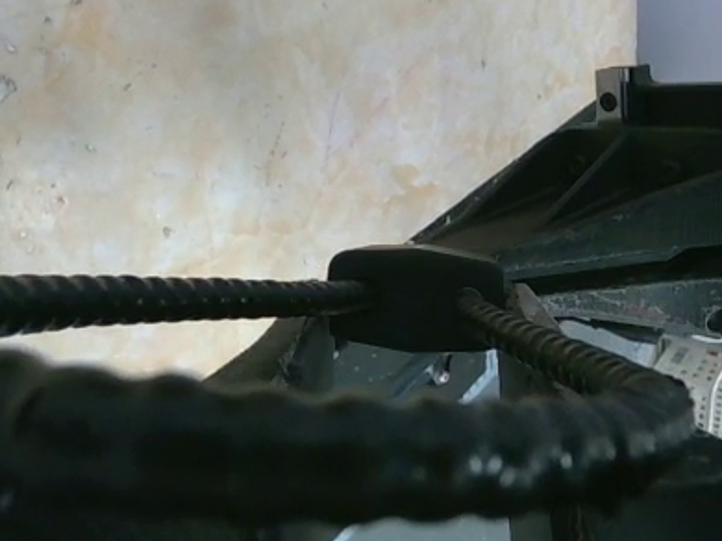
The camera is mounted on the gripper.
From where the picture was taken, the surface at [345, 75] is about 0.38 m away.
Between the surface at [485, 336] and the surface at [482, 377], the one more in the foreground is the surface at [485, 336].
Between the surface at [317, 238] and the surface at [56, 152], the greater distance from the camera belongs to the surface at [317, 238].
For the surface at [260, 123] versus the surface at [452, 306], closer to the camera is the surface at [452, 306].
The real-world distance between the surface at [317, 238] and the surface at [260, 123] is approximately 0.08 m.
